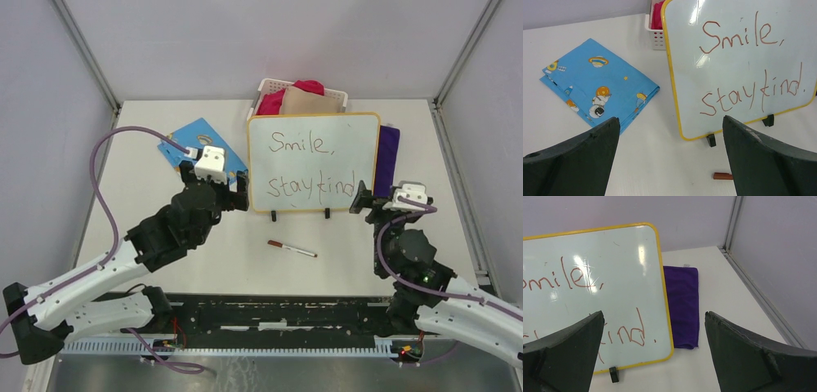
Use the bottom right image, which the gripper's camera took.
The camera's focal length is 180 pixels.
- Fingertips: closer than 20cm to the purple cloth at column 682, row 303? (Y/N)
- N
